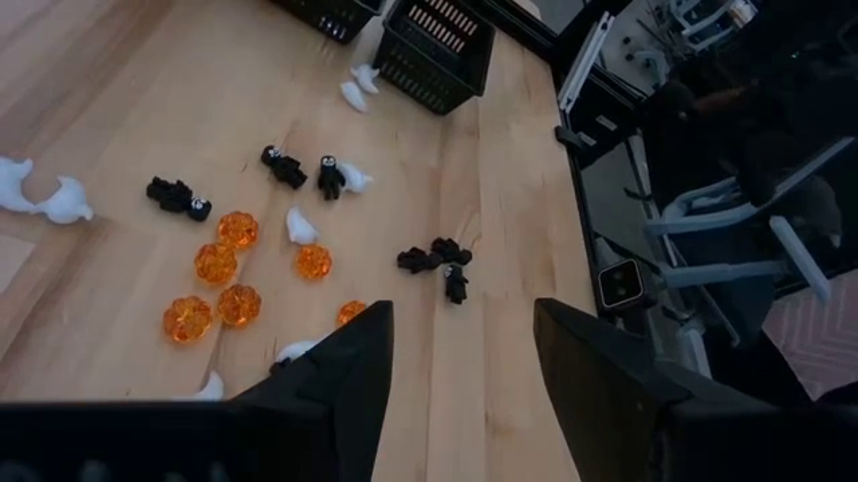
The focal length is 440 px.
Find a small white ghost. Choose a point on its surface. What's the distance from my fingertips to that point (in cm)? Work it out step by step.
Where the fingertips would meet: at (472, 321), depth ~ 11.0 cm
Small white ghost: at (302, 232), depth ~ 28.8 cm
Ahead = object depth - fingertip depth = 28.8 - 11.0 = 17.8 cm
Right of the fingertips ~ -9.6 cm
Down from the fingertips ~ -2.8 cm
Straight-line distance = sqrt(ahead**2 + right**2 + down**2) = sqrt(17.8**2 + (-9.6)**2 + (-2.8)**2) = 20.4 cm
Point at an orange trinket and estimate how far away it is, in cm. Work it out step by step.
Position in the image: (189, 312)
Edge pixels: (183, 299), (191, 340)
Size in pixels = sqrt((191 - 183)**2 + (340 - 299)**2) = 42 px
Physical size ~ 2.2 cm
Distance = focal length * physical size / size in pixels = 440 * 2.2 / 42 = 23.0 cm
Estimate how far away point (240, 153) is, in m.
0.300
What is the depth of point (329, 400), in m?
0.062
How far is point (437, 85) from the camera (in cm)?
41.8
